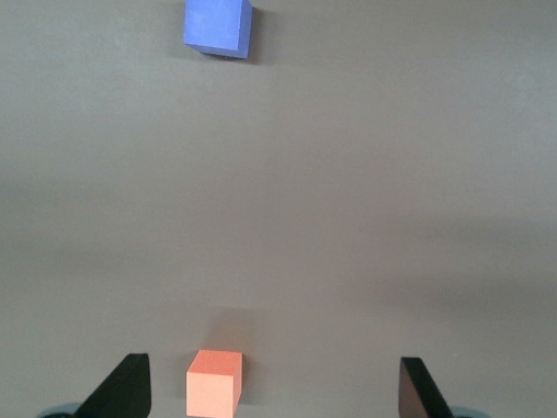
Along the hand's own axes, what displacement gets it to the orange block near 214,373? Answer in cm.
left 10.3 / down 19.1 / forward 35.6
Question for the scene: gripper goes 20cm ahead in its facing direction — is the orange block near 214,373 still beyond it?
Yes.
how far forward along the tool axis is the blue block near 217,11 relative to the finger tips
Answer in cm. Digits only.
30.5
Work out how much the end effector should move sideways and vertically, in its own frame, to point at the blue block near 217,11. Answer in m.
left 0.079 / up 0.233
